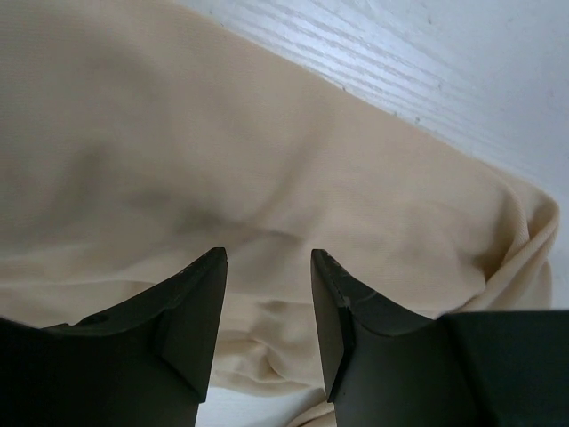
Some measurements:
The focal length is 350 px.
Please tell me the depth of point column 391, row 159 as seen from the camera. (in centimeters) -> Maybe 17 centimeters.
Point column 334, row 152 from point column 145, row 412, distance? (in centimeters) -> 13 centimeters or so.
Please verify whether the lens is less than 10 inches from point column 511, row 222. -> Yes
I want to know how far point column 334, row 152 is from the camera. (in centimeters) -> It's about 16 centimeters away.
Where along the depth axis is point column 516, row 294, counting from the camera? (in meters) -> Close to 0.22 meters.
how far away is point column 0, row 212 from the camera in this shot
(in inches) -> Estimated at 5 inches.
